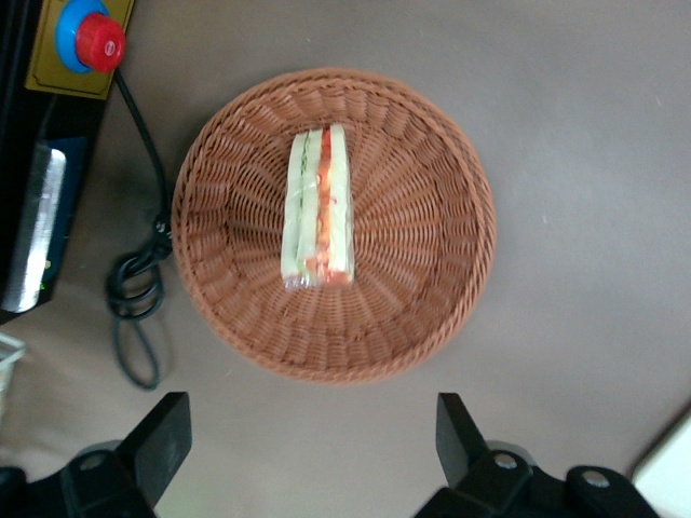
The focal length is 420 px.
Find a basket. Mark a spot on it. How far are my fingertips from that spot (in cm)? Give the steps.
Where the fingertips would meet: at (317, 398), depth ≈ 16.3 cm
Basket: at (432, 271), depth ≈ 42.6 cm
Ahead = object depth - fingertip depth = 42.6 - 16.3 = 26.3 cm
Right of the fingertips ≈ 9.7 cm
Down from the fingertips ≈ -4.5 cm
Total distance = sqrt(ahead^2 + right^2 + down^2) = sqrt(26.3^2 + 9.7^2 + (-4.5)^2) = 28.4 cm
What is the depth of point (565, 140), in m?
0.393
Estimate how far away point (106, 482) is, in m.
0.096
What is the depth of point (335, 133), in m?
0.366
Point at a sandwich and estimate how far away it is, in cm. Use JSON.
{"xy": [320, 210], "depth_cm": 32.8}
